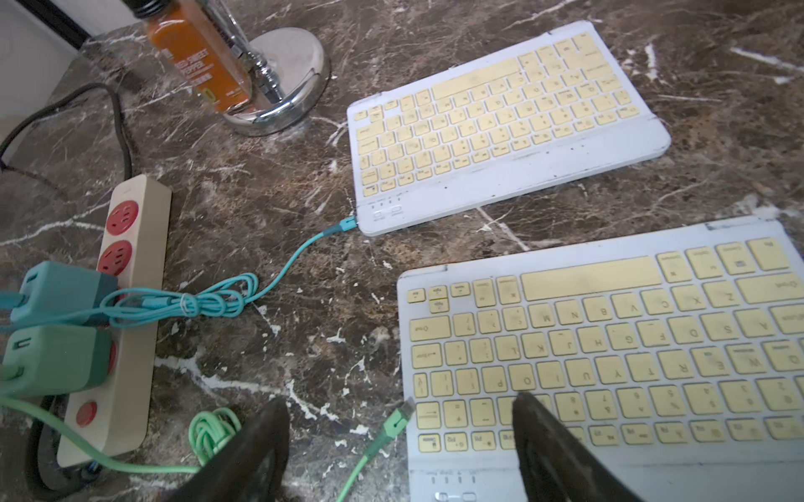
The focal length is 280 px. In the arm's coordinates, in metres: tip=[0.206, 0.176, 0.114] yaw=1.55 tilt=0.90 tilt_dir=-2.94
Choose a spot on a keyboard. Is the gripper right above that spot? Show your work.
Keyboard: pixel (529, 119)
Spot straight below the gripper: (442, 394)
Error right in the image ≈ 0.084 m
Error up in the image ≈ 0.202 m
Image right, in the arm's axes = (cos(yaw), sin(yaw)) = (cos(1.55), sin(1.55)) = (0.021, 1.000)
Image up, in the arm's axes = (-sin(yaw), cos(yaw)) = (-1.000, 0.021)
Move = error right * image right + error up * image up = 0.084 * (0.021, 1.000) + 0.202 * (-1.000, 0.021) = (-0.200, 0.088) m
Target = tip + move = (0.206, 0.176) + (-0.200, 0.088) = (0.006, 0.264) m
Distance to move = sqrt((-0.200)^2 + 0.088^2) = 0.219 m
Lined up (within 0.02 m)? 0.219 >= 0.02, so no
